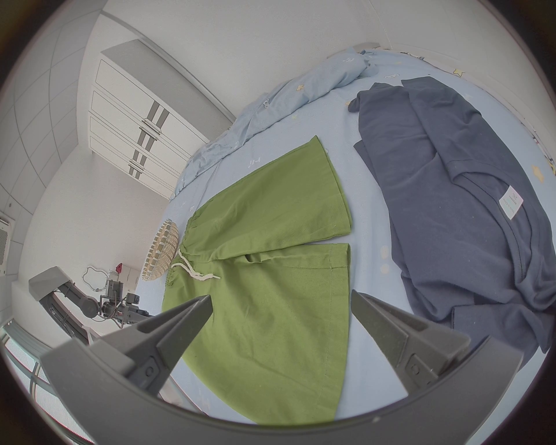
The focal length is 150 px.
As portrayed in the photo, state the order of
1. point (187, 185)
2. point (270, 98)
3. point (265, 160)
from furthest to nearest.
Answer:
point (187, 185) → point (270, 98) → point (265, 160)

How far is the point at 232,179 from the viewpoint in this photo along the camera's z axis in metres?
0.499

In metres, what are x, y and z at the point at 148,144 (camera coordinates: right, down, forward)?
(-1.410, -0.855, 1.207)

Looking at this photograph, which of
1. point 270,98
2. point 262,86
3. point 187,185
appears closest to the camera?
point 270,98

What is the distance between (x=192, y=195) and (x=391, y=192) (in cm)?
84.3

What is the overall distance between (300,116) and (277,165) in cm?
25.6

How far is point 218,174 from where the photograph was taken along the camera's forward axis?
623 mm

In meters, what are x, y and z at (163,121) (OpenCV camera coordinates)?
(-1.044, -0.930, 0.999)

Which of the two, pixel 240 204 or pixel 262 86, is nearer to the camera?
pixel 240 204

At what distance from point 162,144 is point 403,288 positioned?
195.3cm

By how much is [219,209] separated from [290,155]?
24.1 cm

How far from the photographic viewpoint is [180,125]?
1.055 m

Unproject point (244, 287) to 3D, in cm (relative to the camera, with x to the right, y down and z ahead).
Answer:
(-5.5, 10.7, 23.4)

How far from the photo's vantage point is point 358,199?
0.200 m

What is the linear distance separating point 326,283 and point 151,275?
2.011 ft

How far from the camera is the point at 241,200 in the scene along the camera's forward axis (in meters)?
0.340

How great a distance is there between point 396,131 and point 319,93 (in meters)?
0.389

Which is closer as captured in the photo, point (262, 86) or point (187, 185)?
point (187, 185)

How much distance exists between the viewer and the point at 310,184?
26.1 cm

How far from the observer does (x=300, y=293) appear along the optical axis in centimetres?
17.8

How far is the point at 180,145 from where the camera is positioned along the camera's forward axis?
1.259m

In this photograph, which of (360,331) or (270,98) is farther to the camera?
(270,98)

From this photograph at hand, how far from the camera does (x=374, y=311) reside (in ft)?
0.201
